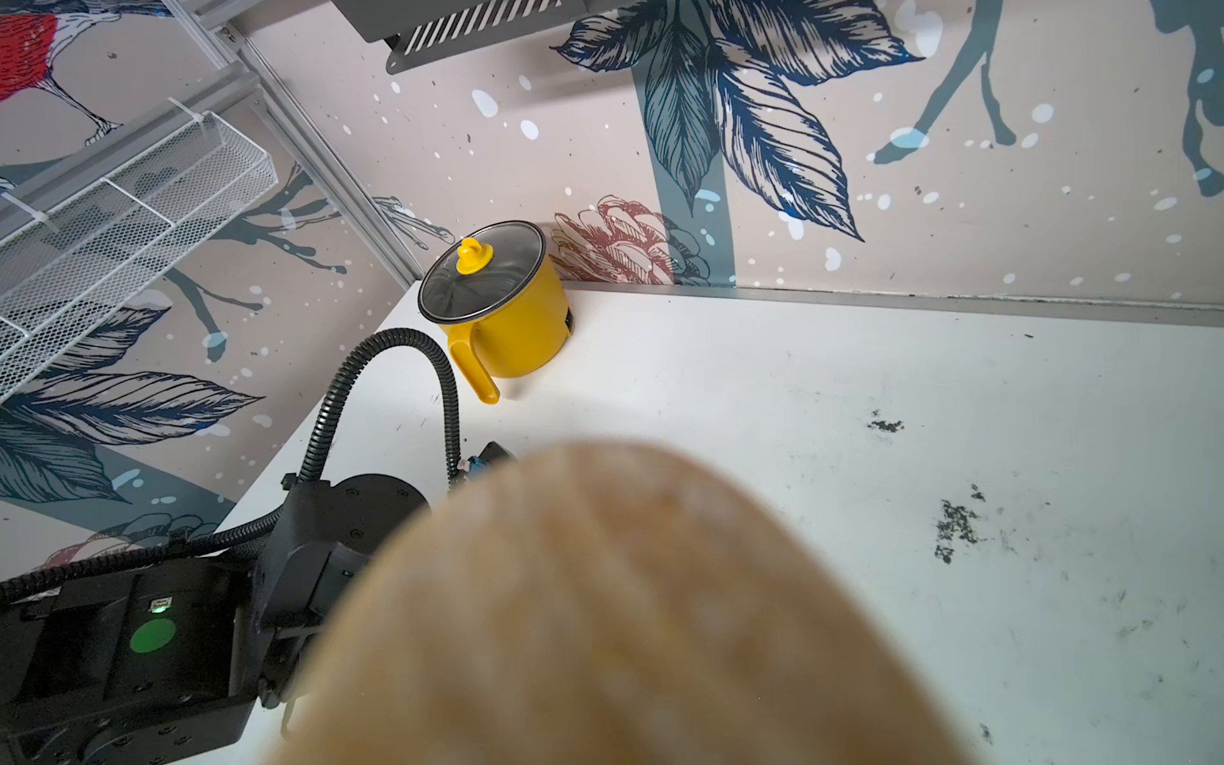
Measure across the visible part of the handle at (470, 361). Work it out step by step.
Real span ≈ 9.5 cm
Edges: (457, 325), (486, 403)
Span in the image = sqrt((486 - 457)^2 + (403 - 325)^2) = 83 px
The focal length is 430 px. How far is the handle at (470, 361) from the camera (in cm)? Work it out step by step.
Distance from the camera = focal length * real span / span in the image = 430 * 9.5 / 83 = 49.2 cm
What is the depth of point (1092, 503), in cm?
31.7
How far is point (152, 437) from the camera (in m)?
0.584
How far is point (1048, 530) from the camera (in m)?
0.316
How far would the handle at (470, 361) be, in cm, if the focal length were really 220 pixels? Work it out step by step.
Distance from the camera = focal length * real span / span in the image = 220 * 9.5 / 83 = 25.2 cm
